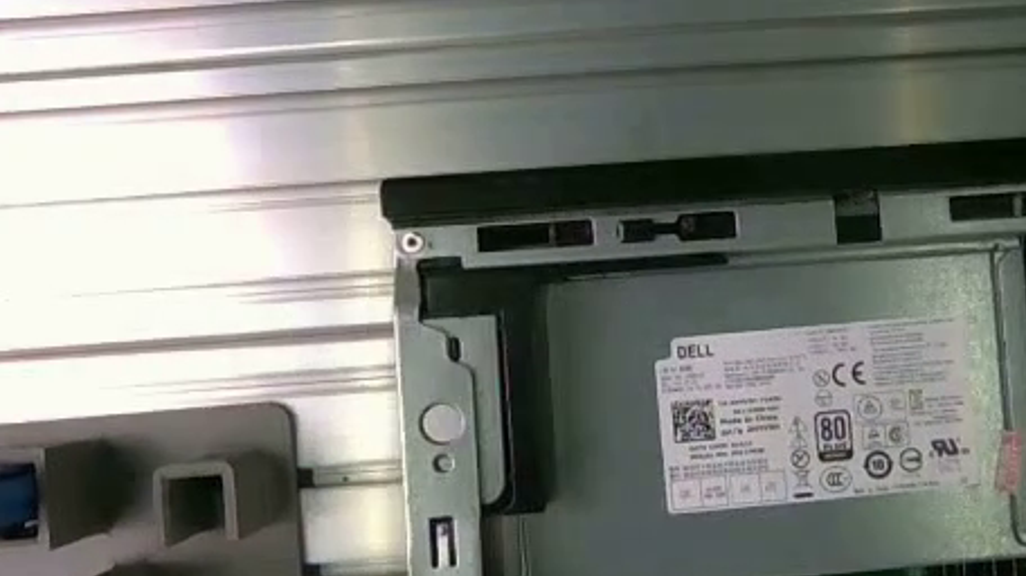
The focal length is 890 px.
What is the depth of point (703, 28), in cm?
37.8
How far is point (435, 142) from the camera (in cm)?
37.5
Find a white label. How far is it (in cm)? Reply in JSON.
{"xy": [822, 412], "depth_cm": 21.8}
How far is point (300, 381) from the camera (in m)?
0.371
